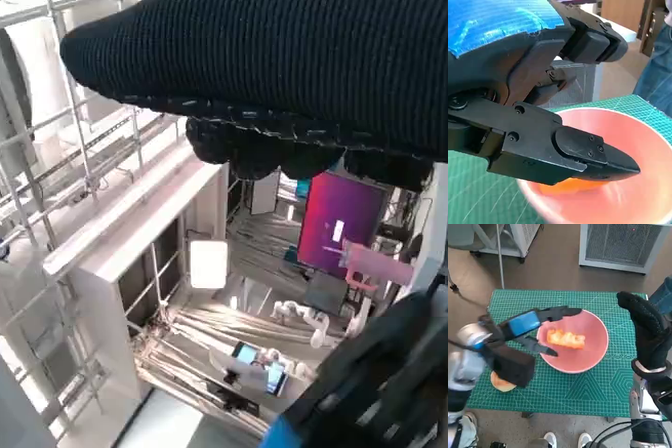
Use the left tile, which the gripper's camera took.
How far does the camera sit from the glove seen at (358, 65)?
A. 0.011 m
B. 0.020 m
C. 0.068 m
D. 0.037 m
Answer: C
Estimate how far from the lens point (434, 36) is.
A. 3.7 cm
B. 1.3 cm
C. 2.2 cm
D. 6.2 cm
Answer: D
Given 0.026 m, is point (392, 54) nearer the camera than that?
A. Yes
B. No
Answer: B
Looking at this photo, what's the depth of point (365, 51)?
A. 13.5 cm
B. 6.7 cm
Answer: B
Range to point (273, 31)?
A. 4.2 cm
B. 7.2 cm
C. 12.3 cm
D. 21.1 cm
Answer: B
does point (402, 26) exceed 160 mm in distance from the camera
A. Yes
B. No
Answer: B
